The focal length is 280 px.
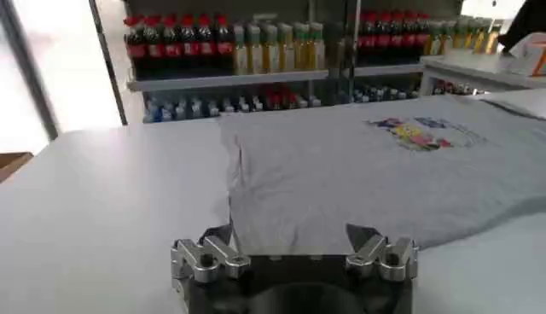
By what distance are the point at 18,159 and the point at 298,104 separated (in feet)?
5.25

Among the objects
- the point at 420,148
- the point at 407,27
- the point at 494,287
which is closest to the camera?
the point at 494,287

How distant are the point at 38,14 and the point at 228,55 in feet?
3.77

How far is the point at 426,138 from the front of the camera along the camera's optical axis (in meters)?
0.45

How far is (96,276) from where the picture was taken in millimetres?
222

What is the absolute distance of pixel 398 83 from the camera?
5.322ft

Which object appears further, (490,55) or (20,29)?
(20,29)

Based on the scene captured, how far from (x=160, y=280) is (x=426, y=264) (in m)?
0.21

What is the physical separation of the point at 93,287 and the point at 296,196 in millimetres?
199

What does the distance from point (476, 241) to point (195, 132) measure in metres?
0.41

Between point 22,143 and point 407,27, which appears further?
point 22,143

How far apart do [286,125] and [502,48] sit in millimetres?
1592

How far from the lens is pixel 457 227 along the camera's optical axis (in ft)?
0.85

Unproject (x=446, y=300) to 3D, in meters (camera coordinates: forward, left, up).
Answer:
(0.197, -0.122, -0.099)

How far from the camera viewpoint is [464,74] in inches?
41.76

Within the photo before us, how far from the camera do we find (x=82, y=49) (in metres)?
1.61

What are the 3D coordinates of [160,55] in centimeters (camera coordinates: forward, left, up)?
(115.5, 46.6, 43.1)

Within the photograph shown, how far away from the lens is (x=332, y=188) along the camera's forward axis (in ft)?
1.07

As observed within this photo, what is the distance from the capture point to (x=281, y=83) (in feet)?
4.83

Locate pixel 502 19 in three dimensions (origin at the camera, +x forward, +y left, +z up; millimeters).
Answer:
(1457, -1191, 735)

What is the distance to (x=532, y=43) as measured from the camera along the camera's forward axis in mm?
873

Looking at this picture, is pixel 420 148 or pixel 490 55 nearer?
pixel 420 148

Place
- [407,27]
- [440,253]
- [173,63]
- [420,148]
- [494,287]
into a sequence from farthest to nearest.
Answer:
[407,27] → [173,63] → [420,148] → [440,253] → [494,287]
